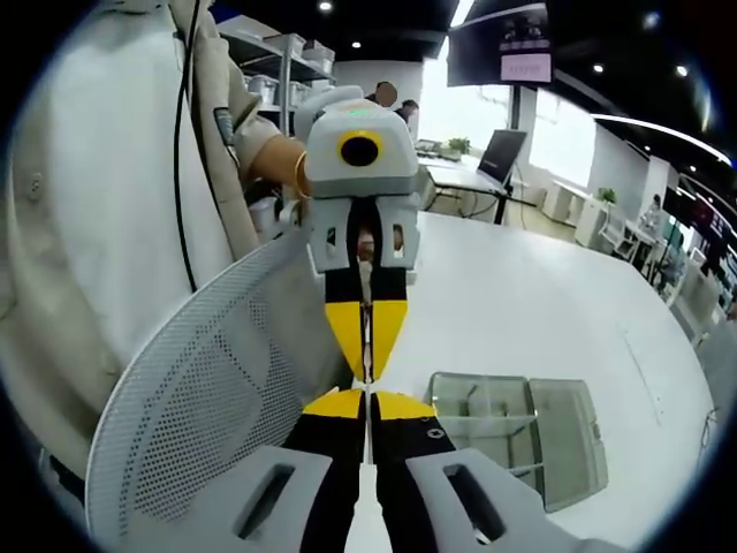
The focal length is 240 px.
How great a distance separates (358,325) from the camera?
135 millimetres

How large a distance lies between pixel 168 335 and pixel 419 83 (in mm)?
5032

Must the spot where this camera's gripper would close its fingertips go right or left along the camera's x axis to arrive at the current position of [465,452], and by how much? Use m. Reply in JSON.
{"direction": "right", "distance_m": 0.024}

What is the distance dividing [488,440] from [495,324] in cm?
19.9

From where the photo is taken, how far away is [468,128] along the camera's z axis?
3.538 metres

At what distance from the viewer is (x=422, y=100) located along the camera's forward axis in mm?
3523

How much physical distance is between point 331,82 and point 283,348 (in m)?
4.053

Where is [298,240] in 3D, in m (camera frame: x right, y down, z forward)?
(-0.077, -0.046, 0.257)

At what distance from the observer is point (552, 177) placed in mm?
3476

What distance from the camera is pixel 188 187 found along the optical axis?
17.3 cm

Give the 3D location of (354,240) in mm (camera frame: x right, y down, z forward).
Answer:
(-11, -29, 167)

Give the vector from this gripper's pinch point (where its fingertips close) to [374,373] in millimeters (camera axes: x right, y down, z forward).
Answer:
(-1, -11, 1)

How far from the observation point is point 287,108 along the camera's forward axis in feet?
4.969

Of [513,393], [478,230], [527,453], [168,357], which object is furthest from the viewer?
[478,230]

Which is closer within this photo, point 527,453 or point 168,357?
point 168,357

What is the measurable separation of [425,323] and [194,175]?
355mm

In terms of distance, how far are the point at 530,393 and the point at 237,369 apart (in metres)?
0.299

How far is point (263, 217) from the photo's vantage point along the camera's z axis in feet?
6.214

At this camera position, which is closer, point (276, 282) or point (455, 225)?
point (276, 282)

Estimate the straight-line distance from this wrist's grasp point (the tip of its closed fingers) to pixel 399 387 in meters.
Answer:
0.154

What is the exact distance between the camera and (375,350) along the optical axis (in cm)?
13.0

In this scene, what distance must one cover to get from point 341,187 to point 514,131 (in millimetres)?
895

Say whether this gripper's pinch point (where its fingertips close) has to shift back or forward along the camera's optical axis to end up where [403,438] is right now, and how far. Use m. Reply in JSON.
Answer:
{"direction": "back", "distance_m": 0.059}

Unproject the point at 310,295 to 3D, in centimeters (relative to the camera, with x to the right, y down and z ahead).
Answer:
(-6.7, 1.5, 27.1)

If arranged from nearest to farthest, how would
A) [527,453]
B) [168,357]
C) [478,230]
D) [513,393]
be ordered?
1. [168,357]
2. [527,453]
3. [513,393]
4. [478,230]

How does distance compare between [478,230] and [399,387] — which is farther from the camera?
[478,230]

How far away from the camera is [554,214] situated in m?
3.338
